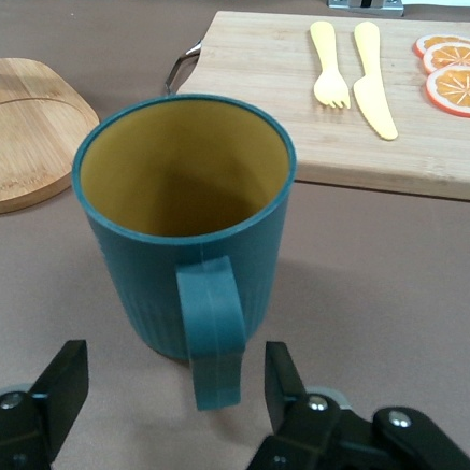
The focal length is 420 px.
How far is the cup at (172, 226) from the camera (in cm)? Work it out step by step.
Physical size ≈ 11.4 cm
Endpoints: (148, 345), (199, 95)
Apparent size = √((199 - 148)² + (345 - 95)²) = 255 px
Distance from the camera = focal length × physical size / apparent size = 420 × 11.4 / 255 = 18.8 cm
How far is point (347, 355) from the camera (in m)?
0.199
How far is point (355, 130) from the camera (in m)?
0.291
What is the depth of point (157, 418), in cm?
18.4
